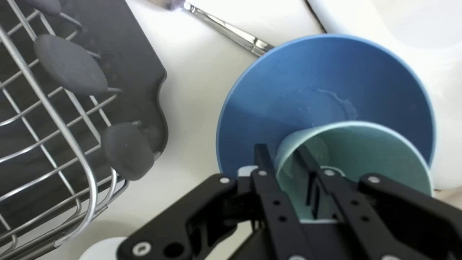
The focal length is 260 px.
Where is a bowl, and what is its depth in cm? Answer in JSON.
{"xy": [249, 119], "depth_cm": 25.0}
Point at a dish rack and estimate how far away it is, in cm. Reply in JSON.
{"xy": [65, 126], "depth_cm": 17.7}
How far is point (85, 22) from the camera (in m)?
0.25
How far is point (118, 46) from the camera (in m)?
0.26
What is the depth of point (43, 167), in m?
0.27
